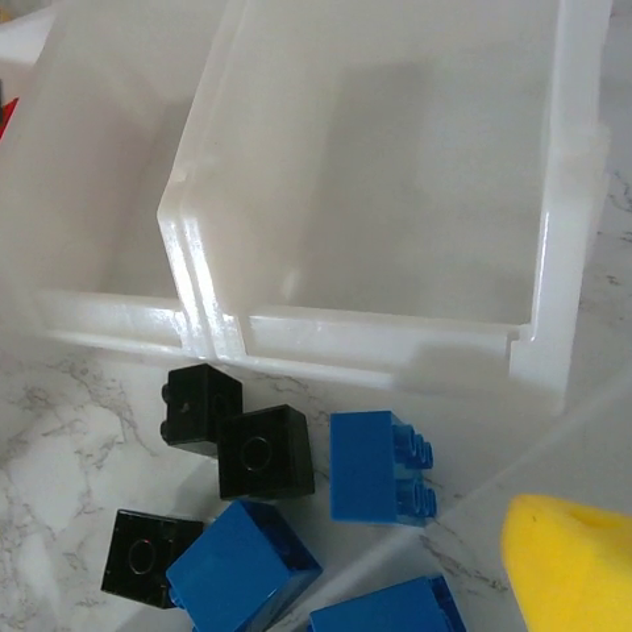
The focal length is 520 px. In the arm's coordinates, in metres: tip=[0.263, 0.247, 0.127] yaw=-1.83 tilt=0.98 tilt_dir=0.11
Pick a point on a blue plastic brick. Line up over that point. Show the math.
Blue plastic brick: pixel (381, 457)
Going straight down, the gripper lands at: (397, 547)
Error right in the picture ≈ 0.008 m (as if seen from straight overhead; perspective puts the point's pixel left of the landing spot)
Error up in the picture ≈ 0.023 m
Picture right, in the arm's axes = (cos(yaw), sin(yaw)) = (cos(-1.83), sin(-1.83)) = (-0.256, -0.967)
Picture up, in the arm's axes = (-sin(yaw), cos(yaw)) = (0.967, -0.256)
Move = error right × picture right + error up × picture up = 0.008 × (-0.256, -0.967) + 0.023 × (0.967, -0.256) = (0.020, -0.014) m
Goal = tip + move = (0.263, 0.247) + (0.020, -0.014) = (0.283, 0.233) m
Distance to move = √(0.020² + (-0.014)²) = 0.024 m
Lined up already (within 0.02 m)? 0.024 ≥ 0.02, so no
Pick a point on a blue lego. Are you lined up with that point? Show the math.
Blue lego: pixel (419, 605)
Going straight down, the gripper lands at: (397, 547)
Error right in the picture ≈ 0.012 m
Error up in the picture ≈ -0.017 m
Picture right, in the arm's axes = (cos(yaw), sin(yaw)) = (cos(-1.83), sin(-1.83)) = (-0.256, -0.967)
Picture up, in the arm's axes = (-sin(yaw), cos(yaw)) = (0.967, -0.256)
Move = error right × picture right + error up × picture up = 0.012 × (-0.256, -0.967) + (-0.017) × (0.967, -0.256) = (-0.020, -0.007) m
Goal = tip + move = (0.263, 0.247) + (-0.020, -0.007) = (0.243, 0.240) m
Distance to move = √((-0.020)² + (-0.007)²) = 0.021 m
Lined up (within 0.02 m)? 0.021 ≥ 0.02, so no
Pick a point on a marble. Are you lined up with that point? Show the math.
Marble: pixel (48, 424)
Going straight down, the gripper lands at: (397, 547)
Error right in the picture ≈ -0.183 m
Error up in the picture ≈ 0.064 m
Picture right, in the arm's axes = (cos(yaw), sin(yaw)) = (cos(-1.83), sin(-1.83)) = (-0.256, -0.967)
Picture up, in the arm's axes = (-sin(yaw), cos(yaw)) = (0.967, -0.256)
Move = error right × picture right + error up × picture up = -0.183 × (-0.256, -0.967) + 0.064 × (0.967, -0.256) = (0.109, 0.161) m
Goal = tip + move = (0.263, 0.247) + (0.109, 0.161) = (0.372, 0.408) m
Distance to move = √(0.109² + 0.161²) = 0.194 m
Lined up (within 0.02 m)? 0.194 ≥ 0.02, so no
